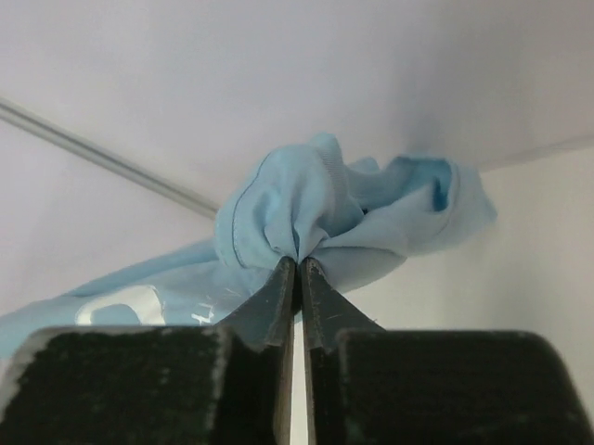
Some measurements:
**Question:** Which sits further from the lens, pixel (445, 53) or pixel (103, 185)?
**Answer:** Pixel (103, 185)

**Question:** Which is nearer in depth, pixel (176, 101) or pixel (113, 125)?
**Answer:** Pixel (176, 101)

**Question:** depth of pixel (194, 146)
Answer in centimeters.
**Answer:** About 64.4cm

**Question:** how far between pixel (176, 101) and pixel (113, 125)
Answer in centimeters.
**Answer:** About 17.3cm

**Question:** depth of pixel (558, 167)
Answer in centimeters.
**Answer:** About 46.4cm

